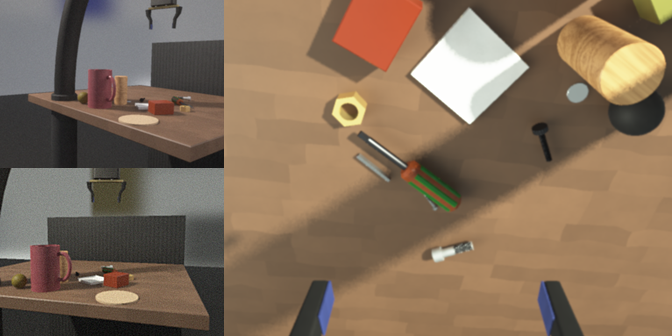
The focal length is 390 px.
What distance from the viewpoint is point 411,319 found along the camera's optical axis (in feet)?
1.64

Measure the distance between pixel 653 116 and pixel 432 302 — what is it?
326mm

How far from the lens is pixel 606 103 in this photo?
355 millimetres

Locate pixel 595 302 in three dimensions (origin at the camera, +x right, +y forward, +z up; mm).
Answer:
(184, 500, -169)

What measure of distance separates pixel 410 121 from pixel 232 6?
0.558 ft

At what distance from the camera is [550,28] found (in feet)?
1.04

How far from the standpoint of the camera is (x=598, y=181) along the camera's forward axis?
40.0cm

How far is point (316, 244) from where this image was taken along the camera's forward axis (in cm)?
42.5

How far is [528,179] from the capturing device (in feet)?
1.29

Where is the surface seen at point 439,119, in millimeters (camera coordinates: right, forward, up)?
(-8, 353, 44)

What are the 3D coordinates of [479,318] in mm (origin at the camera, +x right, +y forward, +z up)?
(40, 506, -195)

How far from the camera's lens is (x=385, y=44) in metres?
0.28

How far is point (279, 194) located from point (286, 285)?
0.446ft

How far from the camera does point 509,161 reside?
38.1cm

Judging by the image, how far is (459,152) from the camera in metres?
0.37
